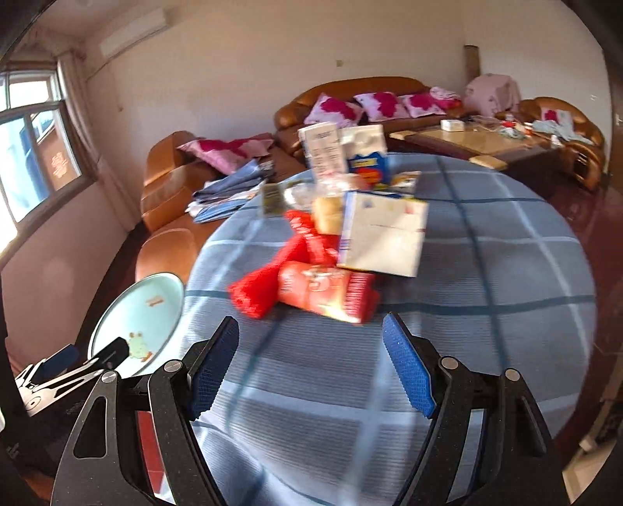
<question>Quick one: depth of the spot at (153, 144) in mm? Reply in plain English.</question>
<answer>2049 millimetres, roughly.</answer>
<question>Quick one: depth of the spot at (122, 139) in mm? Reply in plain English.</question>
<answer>1854 millimetres, roughly.</answer>
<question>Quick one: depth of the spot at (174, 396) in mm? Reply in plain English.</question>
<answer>55 millimetres, roughly.</answer>
